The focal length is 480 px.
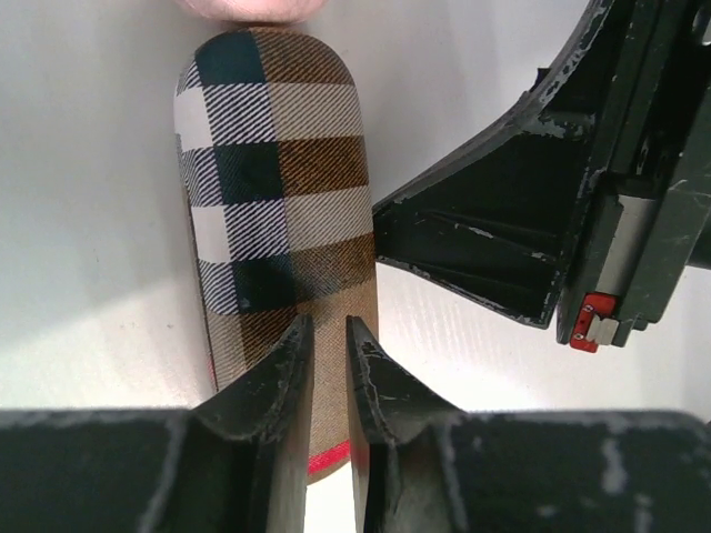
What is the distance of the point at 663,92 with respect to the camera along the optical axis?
117 mm

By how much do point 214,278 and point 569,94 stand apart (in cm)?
11.1

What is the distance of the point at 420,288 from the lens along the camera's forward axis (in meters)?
0.222

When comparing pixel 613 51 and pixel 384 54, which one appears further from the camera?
pixel 384 54

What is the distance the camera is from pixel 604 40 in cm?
12.0

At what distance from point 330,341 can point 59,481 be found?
126mm

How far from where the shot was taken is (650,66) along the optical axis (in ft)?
0.374

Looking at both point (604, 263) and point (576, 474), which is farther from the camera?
point (604, 263)

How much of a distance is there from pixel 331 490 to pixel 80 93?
0.187m

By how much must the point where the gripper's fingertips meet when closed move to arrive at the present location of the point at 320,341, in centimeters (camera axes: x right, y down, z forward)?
(-0.3, 0.5, 0.4)

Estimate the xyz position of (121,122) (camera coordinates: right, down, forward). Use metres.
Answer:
(-0.075, -0.046, 0.150)

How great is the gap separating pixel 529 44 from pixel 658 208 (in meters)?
0.142

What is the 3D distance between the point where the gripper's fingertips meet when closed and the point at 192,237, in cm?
5.9

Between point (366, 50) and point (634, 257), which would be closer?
point (634, 257)

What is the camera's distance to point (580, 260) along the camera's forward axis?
13.6 centimetres

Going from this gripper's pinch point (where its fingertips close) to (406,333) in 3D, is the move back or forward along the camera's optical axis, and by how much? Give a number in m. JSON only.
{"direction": "forward", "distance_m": 0.073}

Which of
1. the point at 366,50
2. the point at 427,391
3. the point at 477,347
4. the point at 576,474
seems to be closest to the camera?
the point at 576,474

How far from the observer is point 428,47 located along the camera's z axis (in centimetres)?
20.2

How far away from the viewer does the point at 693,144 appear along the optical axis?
109 millimetres

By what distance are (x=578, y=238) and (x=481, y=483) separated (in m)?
0.123

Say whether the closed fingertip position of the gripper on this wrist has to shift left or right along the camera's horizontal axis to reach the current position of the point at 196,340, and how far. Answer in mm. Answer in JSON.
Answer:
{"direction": "left", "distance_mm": 50}

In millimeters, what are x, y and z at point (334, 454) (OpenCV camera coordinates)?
(-7, 64, 163)

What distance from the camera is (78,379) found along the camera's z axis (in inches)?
6.13

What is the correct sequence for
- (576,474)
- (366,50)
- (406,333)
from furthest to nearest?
(406,333)
(366,50)
(576,474)

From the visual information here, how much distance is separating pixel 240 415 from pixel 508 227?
113 millimetres

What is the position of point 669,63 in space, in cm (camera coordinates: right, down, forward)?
(7.2, -4.7, 11.4)

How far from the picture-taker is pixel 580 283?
13.6 centimetres
